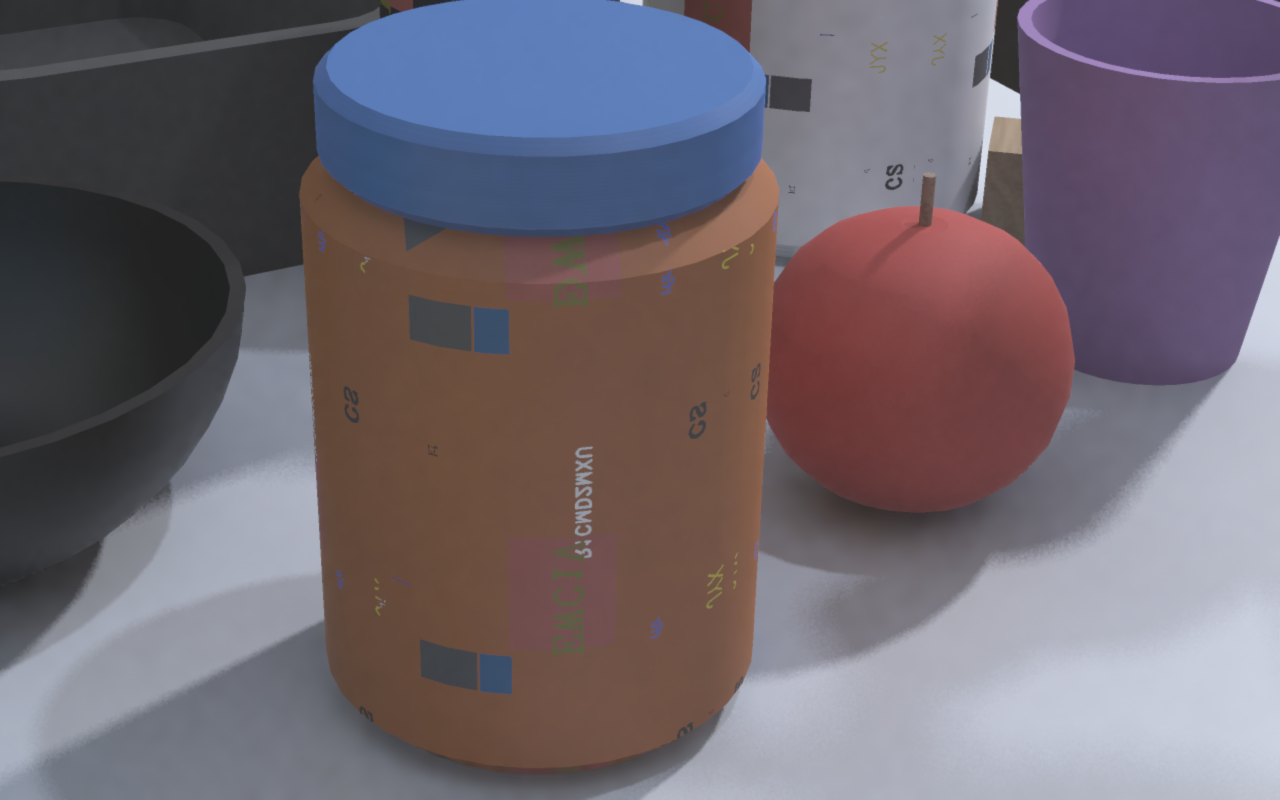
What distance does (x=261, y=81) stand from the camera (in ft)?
1.612

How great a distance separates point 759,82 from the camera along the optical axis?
0.316 m

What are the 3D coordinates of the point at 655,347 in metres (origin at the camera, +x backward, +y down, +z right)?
(-0.305, -0.008, 0.002)

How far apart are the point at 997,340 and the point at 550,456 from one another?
4.45 inches

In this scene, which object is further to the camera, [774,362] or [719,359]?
[774,362]

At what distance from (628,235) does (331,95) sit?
0.049 metres

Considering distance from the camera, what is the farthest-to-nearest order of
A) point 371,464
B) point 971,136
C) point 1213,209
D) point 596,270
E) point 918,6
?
point 971,136, point 918,6, point 1213,209, point 371,464, point 596,270

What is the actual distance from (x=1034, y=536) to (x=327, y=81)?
17.7cm

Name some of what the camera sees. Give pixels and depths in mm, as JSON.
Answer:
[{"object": "cup", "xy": [1152, 175], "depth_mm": 441}]

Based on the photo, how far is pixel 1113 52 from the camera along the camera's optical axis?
48.9 centimetres

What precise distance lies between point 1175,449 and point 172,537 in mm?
208

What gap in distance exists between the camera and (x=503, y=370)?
302 millimetres

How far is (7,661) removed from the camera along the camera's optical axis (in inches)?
14.50

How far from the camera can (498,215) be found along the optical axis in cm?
29.4

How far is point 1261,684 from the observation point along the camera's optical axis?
37.1 cm

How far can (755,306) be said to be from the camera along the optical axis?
0.320 m

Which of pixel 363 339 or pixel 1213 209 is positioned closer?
pixel 363 339

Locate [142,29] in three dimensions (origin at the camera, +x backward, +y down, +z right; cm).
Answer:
(-66.4, -11.7, -15.8)
